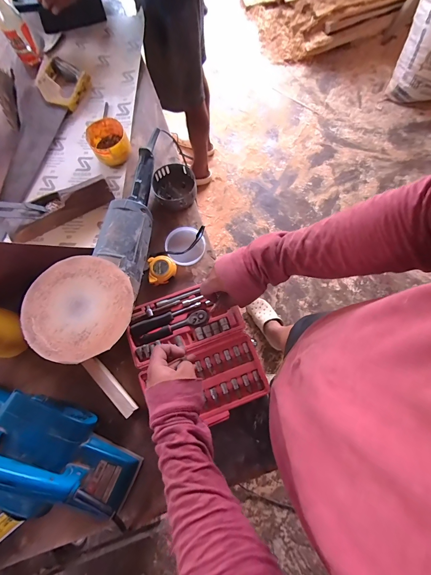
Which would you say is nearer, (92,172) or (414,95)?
(92,172)

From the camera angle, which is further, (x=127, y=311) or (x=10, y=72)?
(x=10, y=72)

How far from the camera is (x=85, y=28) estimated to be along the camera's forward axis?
0.826 meters

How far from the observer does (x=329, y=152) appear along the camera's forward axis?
162.3 centimetres

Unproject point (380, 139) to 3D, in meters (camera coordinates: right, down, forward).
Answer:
(0.996, -0.892, 1.627)

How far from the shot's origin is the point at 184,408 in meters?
0.381

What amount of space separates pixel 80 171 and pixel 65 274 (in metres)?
0.379

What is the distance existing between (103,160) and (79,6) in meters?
0.536

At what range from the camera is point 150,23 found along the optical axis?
2.860ft

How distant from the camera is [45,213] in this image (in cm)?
61.4

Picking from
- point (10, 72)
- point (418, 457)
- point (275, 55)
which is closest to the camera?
point (418, 457)

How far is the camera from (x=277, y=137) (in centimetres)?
164.7

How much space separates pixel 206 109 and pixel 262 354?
1160 millimetres

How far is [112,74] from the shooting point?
77.6 centimetres

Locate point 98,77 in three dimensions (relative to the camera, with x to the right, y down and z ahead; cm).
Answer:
(-33.6, -60.2, 77.4)

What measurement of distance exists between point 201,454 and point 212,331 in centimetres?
23.9

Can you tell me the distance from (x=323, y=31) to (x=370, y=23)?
321 mm

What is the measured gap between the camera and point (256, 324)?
1348 millimetres

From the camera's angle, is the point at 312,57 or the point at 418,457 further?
the point at 312,57

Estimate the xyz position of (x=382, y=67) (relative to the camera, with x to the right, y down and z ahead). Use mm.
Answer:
(1071, -1417, 1739)

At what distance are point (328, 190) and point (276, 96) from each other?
0.721 m

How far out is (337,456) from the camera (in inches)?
8.81

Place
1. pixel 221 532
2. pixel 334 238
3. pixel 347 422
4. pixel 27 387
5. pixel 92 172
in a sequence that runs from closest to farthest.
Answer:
pixel 347 422, pixel 221 532, pixel 334 238, pixel 27 387, pixel 92 172
